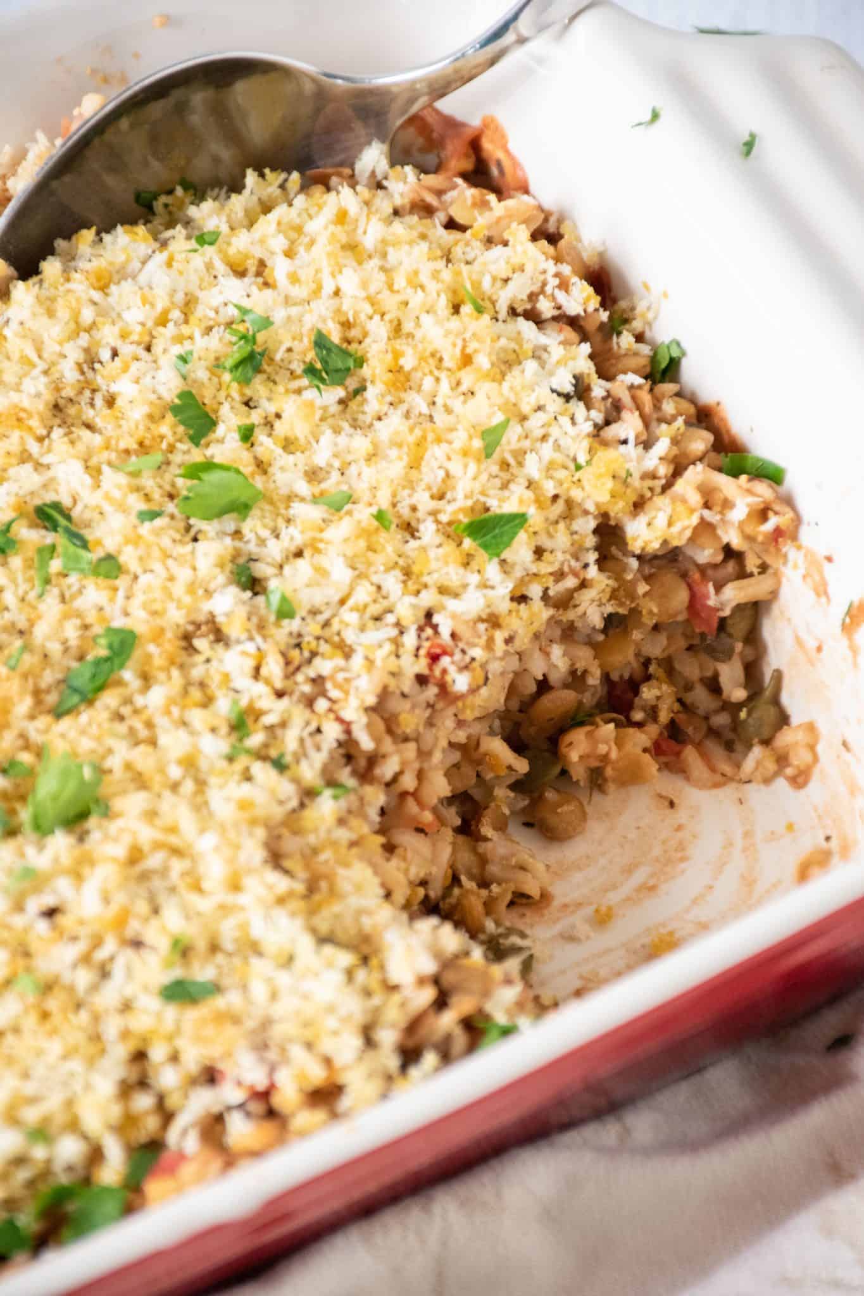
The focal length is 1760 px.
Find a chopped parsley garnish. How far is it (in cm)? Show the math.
Pixel: (96, 669)
Edge pixels: (56, 717), (130, 630)
Apparent size = sqrt((130 - 56)**2 + (717 - 630)**2) = 114 px
Actual size ~ 1.7 cm
Depth = focal length * actual size / apparent size = 1760 * 1.7 / 114 = 26.2 cm
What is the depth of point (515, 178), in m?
0.332
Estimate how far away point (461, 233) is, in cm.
31.9
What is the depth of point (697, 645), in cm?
31.4
